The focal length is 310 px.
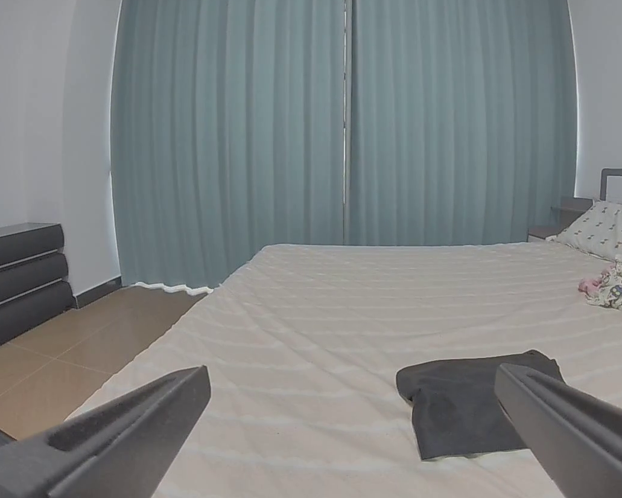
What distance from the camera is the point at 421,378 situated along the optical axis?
0.492 metres

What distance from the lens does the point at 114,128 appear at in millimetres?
1992

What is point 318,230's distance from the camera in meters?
1.985

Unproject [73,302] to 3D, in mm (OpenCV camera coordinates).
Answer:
(-1538, 370, 1788)

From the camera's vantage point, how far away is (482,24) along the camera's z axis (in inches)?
60.71

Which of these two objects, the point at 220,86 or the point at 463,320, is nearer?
the point at 463,320

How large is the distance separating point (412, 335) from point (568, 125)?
6.745 ft

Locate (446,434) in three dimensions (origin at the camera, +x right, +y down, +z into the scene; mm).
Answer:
(180, 262, 376)

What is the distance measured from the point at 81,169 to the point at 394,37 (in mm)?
2207

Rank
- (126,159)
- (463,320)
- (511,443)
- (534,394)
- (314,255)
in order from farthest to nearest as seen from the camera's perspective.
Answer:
1. (126,159)
2. (314,255)
3. (463,320)
4. (511,443)
5. (534,394)

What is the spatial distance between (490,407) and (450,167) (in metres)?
1.705

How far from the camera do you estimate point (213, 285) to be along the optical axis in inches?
86.30

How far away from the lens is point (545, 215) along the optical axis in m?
1.815

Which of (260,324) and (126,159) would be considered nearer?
(260,324)

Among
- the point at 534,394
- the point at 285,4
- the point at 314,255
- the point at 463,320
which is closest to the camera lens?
the point at 534,394

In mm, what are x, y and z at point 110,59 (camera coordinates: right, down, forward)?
(-1505, -1326, 1850)

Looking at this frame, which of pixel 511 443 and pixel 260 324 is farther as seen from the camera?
pixel 260 324

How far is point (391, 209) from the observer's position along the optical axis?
75.18 inches

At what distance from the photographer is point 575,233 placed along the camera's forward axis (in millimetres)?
1333

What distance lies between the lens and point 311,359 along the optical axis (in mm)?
621

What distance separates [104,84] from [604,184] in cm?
339.3

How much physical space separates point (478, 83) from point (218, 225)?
76.91 inches

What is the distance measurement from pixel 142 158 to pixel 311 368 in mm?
2049
